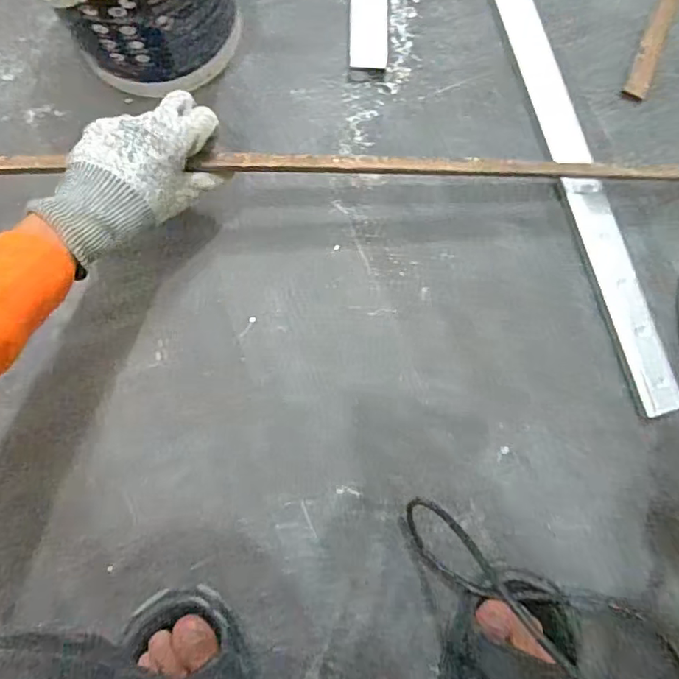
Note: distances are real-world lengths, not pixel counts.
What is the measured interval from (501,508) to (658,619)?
0.570 feet

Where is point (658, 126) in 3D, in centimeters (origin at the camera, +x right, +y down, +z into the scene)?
(36.2, -24.6, 63.0)

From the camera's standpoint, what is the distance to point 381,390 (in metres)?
0.592

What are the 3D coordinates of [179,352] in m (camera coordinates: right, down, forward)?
(-0.160, 0.008, 0.573)

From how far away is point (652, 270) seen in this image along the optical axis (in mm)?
610

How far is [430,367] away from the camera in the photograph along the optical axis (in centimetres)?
60.2

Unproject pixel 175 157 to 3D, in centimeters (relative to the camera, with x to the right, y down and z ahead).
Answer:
(-12.7, -14.3, 42.4)

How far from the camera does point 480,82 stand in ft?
1.964

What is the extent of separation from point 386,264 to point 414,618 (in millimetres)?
340

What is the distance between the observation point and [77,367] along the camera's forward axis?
1.862 feet

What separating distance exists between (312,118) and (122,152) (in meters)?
0.246

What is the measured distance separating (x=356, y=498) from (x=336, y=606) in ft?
0.329

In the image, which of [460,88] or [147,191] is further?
[460,88]

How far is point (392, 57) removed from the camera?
601 millimetres

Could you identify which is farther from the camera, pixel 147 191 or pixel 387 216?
pixel 387 216

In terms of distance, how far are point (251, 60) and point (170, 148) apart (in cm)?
23.6

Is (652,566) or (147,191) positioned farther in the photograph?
(652,566)

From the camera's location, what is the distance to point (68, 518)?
0.570 m

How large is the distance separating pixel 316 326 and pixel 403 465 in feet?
0.529

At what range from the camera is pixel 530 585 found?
57.0cm

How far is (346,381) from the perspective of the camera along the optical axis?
591mm
